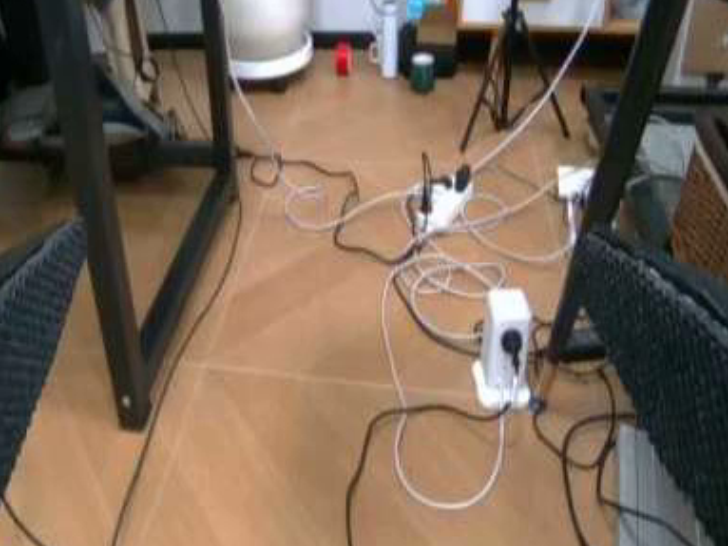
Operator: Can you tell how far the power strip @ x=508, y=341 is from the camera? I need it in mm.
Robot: 1174
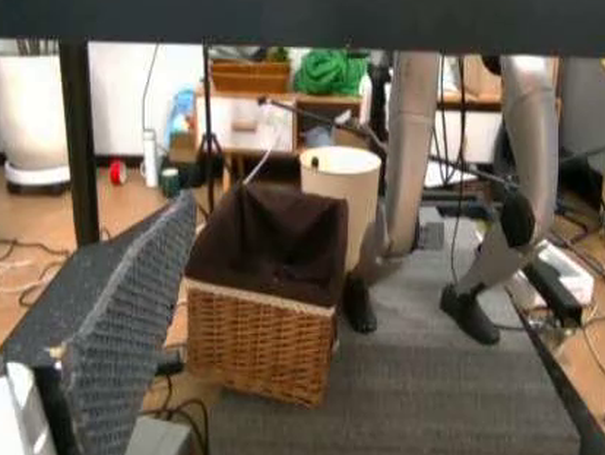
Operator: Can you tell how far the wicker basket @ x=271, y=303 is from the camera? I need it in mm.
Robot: 956
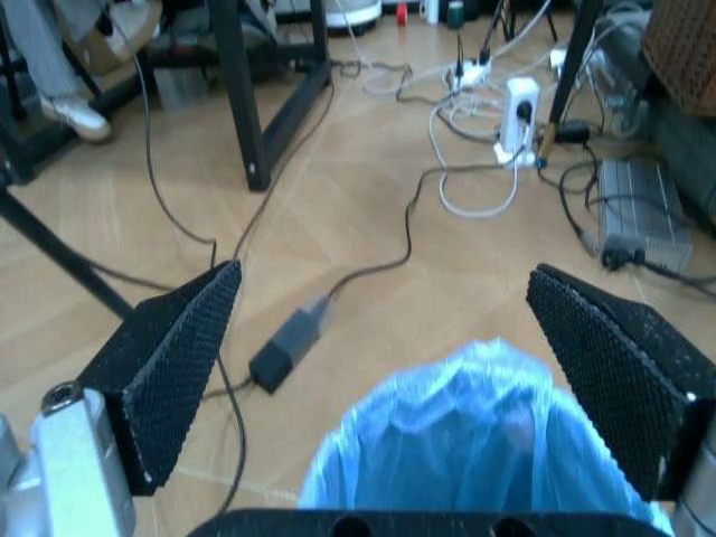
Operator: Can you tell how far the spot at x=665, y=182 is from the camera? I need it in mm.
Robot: 774
